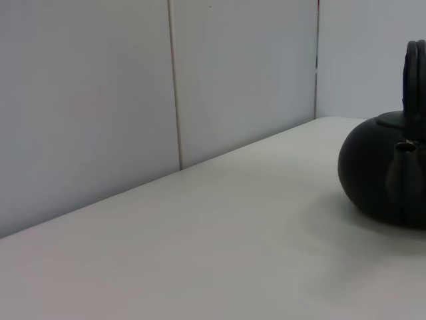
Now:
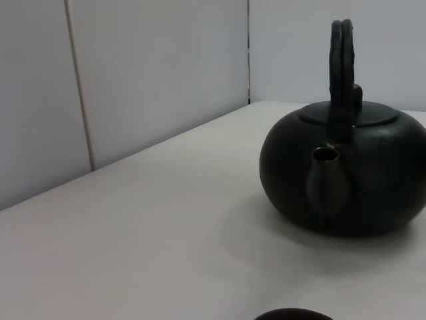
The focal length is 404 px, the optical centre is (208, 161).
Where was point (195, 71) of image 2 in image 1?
[268, 87]
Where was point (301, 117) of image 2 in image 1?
[378, 122]
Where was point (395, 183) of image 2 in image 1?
out of view
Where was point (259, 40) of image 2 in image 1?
[327, 60]
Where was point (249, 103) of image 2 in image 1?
[315, 117]
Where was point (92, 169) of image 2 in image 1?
[180, 168]
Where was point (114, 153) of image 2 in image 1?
[199, 156]
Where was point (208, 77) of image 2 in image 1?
[279, 92]
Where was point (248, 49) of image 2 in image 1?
[316, 69]
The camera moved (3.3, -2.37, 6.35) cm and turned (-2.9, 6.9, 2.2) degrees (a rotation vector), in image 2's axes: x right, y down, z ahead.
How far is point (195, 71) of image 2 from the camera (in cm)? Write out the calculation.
In image 1: (268, 87)
Lens distortion: small
Corrected for the turn = (268, 87) rotated by (2.9, -6.9, -2.2) degrees = (216, 65)
Parallax in x = 216 - 195 = 21 px
Pixels from centre = 216 - 208 = 8 px
Depth = (focal length · move right - pixels from centre · move ahead) / parallax = (404 · 3.3 - 8 · 6.35) / 21 = (1333.2 - 50.8) / 21 = 1282.4 / 21 = 61.1 cm
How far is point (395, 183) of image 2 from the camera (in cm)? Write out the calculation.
In image 1: out of view, so can't triangulate
Depth ≈ 27.1 cm
